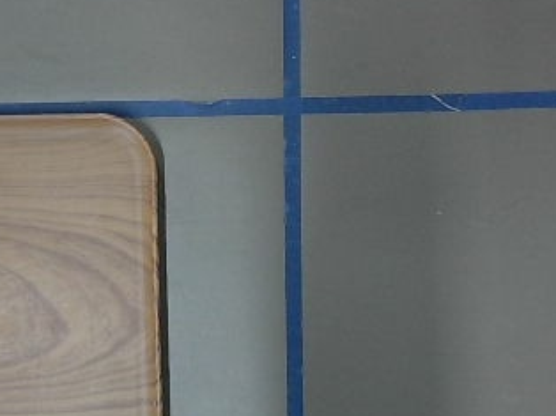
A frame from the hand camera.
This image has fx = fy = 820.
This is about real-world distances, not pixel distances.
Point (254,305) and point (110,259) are 4 in apart.
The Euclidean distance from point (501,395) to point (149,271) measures 9 in.
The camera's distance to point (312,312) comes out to 20 in.
